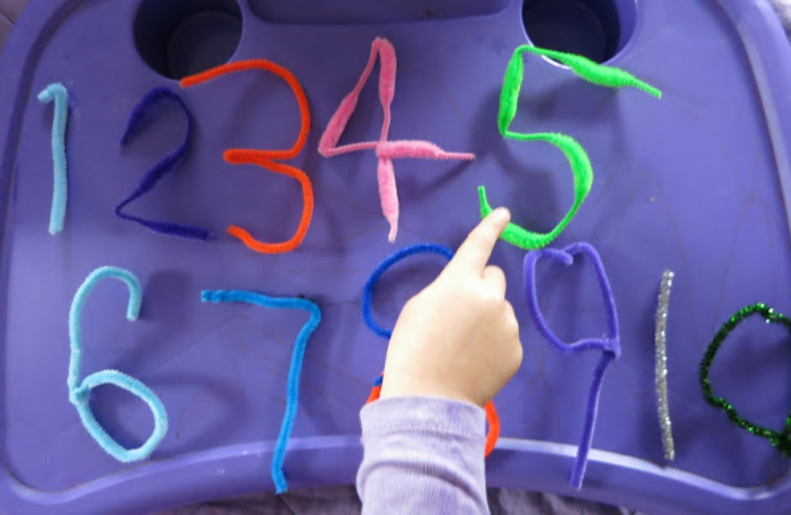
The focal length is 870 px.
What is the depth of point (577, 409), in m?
0.507
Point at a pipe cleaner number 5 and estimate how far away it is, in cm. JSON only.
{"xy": [555, 138], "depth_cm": 50.9}
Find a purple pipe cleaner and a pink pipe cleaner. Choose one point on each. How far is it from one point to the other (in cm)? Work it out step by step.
Purple pipe cleaner: pixel (580, 345), depth ≈ 49.6 cm
Pink pipe cleaner: pixel (382, 144), depth ≈ 52.1 cm
Gap in the image plane ≈ 16.4 cm
Depth gap = 52.1 - 49.6 = 2.5 cm
Distance = sqrt(gap in the image plane^2 + depth gap^2) = sqrt(16.4^2 + 2.5^2) = 16.6 cm
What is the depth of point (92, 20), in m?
0.551
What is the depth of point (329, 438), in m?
0.515
